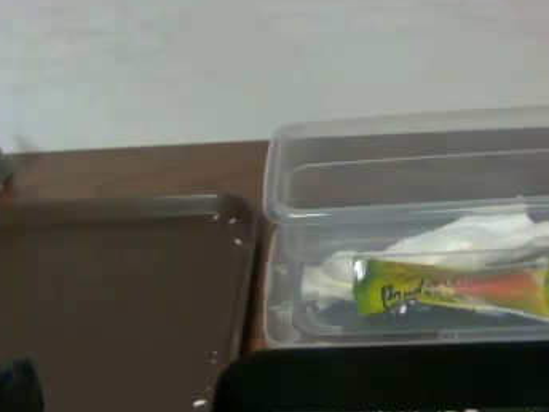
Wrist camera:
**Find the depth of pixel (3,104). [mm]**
About 629 millimeters

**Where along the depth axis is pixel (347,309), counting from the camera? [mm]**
About 327 millimeters

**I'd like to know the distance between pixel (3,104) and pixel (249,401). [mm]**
About 519 millimeters

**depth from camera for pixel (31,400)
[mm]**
About 94 millimeters

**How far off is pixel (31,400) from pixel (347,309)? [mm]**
About 252 millimeters

